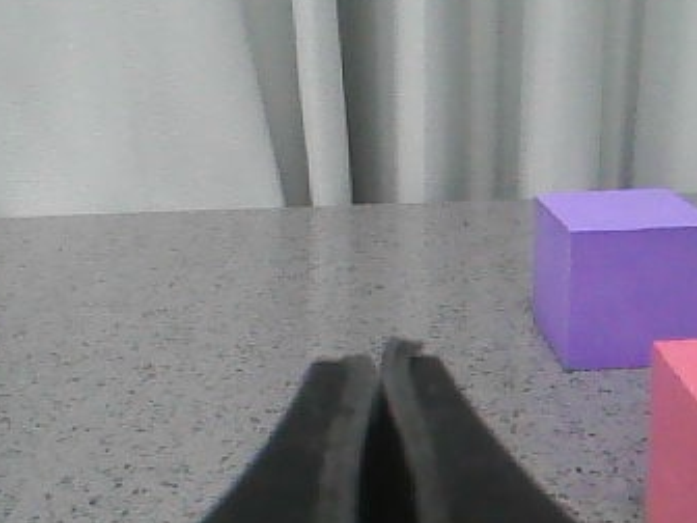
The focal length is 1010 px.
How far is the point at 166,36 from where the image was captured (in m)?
0.640

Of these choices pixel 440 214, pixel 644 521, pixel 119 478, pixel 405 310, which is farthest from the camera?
pixel 440 214

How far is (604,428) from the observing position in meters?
0.371

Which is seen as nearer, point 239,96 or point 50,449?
point 50,449

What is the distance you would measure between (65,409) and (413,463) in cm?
33.2

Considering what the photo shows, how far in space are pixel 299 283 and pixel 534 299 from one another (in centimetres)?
12.7

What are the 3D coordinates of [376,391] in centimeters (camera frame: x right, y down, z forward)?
(0.3, 1.4, 11.3)

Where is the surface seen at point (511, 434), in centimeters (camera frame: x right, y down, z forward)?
(5.8, 6.2, 36.9)

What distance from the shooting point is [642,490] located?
0.331 metres

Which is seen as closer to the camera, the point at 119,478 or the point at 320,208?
the point at 119,478

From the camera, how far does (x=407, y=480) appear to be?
3.64 inches

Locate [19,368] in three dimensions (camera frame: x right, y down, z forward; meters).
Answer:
(-0.139, 0.045, 0.440)

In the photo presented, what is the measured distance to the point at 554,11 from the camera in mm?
645

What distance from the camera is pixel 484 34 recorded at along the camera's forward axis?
2.218ft

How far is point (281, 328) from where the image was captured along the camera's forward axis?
47.3cm

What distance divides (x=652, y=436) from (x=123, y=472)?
17.4 centimetres

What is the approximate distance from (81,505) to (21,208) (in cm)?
38.1

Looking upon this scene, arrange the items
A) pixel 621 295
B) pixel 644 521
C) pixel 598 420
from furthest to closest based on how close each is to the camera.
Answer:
1. pixel 621 295
2. pixel 598 420
3. pixel 644 521

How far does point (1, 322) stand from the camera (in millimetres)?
493

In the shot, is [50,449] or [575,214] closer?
[50,449]

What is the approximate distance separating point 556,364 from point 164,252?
255mm

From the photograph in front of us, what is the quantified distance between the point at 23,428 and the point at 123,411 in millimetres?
36

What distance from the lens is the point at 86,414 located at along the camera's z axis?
0.397 m
